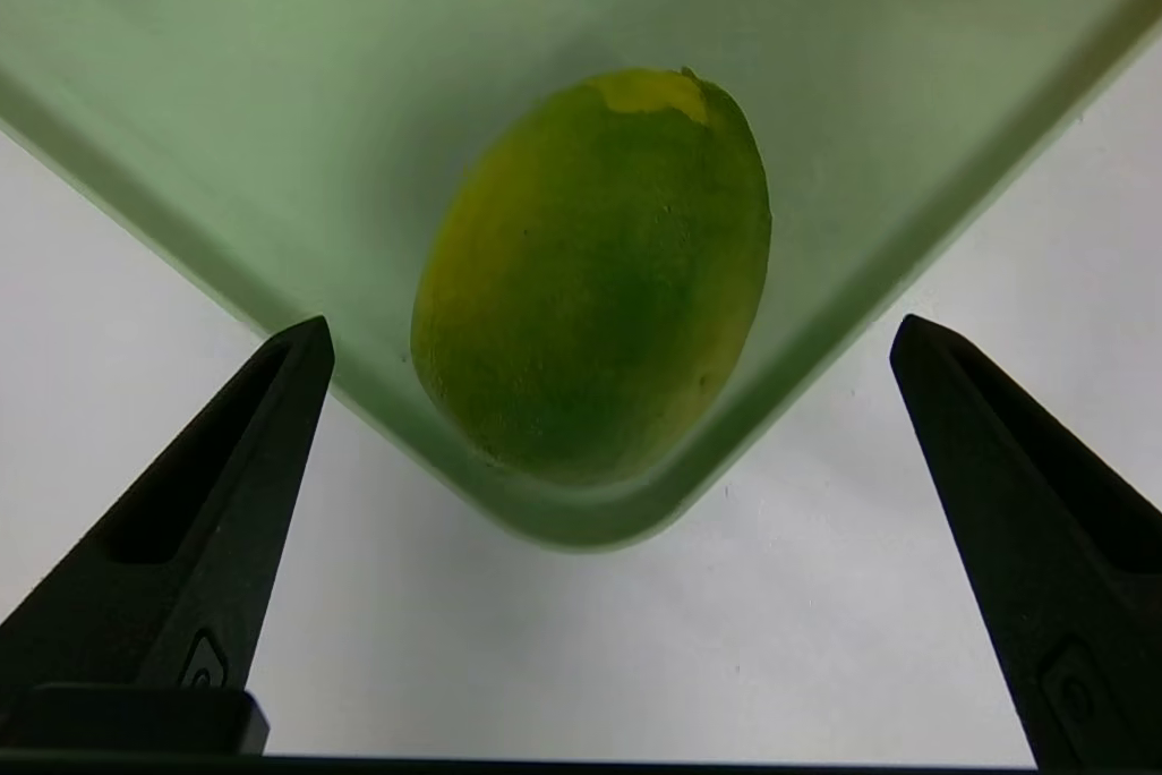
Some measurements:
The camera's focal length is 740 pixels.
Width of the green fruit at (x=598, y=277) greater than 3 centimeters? yes
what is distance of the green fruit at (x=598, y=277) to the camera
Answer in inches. Around 4.7 inches.
